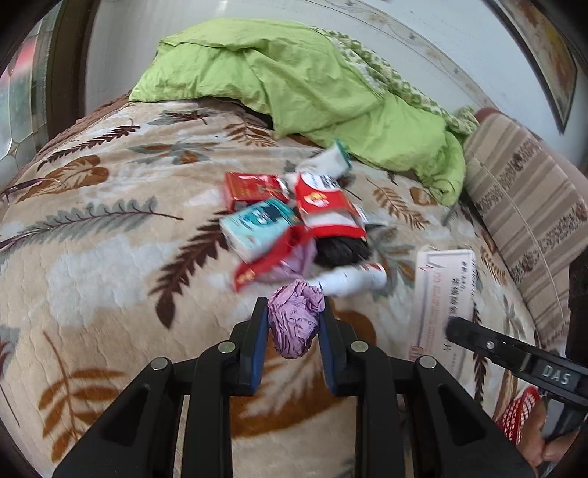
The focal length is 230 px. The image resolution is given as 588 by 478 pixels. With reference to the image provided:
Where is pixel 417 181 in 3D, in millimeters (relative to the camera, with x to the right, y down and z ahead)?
(444, -229, 701)

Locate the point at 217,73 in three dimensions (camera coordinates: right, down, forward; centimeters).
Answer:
(-17.6, -39.5, 39.0)

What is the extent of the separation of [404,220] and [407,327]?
0.240 meters

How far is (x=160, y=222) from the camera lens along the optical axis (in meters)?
0.208

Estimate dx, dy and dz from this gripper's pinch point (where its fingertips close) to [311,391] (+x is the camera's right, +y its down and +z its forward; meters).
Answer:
(0.014, 0.075, 0.013)

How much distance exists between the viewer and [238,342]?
8.2cm

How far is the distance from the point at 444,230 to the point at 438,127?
0.413 metres

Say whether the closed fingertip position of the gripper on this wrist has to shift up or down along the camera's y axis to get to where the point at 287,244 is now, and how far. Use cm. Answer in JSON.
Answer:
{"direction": "up", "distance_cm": 3.5}

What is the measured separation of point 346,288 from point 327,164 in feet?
0.500

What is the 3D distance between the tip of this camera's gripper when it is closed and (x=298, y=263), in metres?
0.066

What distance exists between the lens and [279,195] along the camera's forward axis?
28.3 cm

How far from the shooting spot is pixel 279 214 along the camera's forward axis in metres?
0.237

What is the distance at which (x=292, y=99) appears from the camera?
0.437m

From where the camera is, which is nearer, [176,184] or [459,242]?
[176,184]

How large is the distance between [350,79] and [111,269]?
66.0 cm

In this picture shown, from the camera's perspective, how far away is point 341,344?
0.076 m

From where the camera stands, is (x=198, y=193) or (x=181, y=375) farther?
(x=198, y=193)

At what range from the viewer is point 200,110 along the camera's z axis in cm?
44.5

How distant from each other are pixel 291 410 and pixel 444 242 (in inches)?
17.31

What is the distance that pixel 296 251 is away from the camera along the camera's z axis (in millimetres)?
191

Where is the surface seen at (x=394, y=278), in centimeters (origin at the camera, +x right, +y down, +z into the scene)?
(13.4, 4.5, 27.5)

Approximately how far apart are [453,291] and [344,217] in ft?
0.461

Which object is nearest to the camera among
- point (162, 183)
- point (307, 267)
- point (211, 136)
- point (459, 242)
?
point (307, 267)

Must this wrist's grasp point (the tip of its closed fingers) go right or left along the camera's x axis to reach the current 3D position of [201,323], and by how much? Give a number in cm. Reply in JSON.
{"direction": "left", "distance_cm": 7.0}

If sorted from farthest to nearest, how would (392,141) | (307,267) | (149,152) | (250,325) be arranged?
(392,141) > (149,152) > (307,267) > (250,325)

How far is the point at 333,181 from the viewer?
0.269 metres

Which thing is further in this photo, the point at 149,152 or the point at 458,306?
the point at 149,152
